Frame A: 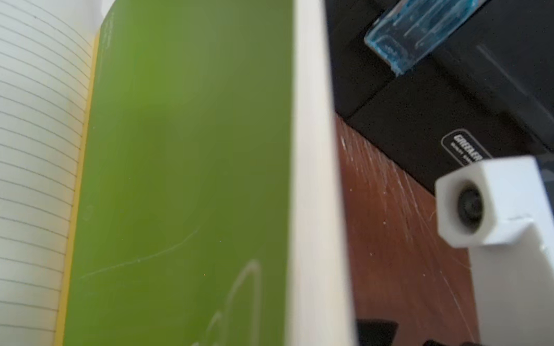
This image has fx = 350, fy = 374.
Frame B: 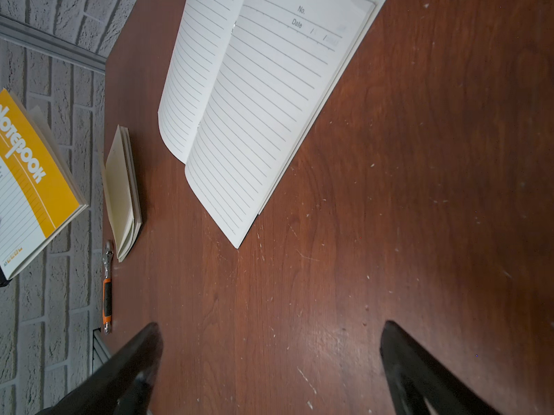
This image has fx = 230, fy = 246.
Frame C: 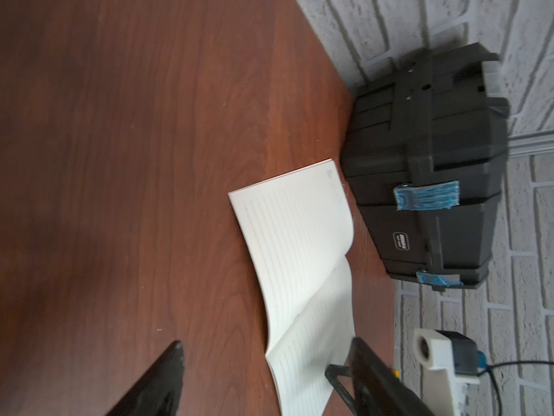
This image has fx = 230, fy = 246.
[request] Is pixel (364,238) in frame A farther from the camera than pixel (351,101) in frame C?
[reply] no
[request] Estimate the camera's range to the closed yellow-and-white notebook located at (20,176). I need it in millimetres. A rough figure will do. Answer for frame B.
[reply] 294 mm
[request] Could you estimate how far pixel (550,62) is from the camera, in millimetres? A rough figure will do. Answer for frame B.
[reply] 93 mm
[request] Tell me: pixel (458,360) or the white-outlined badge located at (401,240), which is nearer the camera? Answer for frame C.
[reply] pixel (458,360)
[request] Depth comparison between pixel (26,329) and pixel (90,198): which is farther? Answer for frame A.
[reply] pixel (90,198)
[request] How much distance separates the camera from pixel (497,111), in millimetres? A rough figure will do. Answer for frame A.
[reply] 348 mm
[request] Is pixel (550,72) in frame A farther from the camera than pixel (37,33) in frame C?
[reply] yes
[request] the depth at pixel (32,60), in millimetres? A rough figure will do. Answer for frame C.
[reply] 95 mm
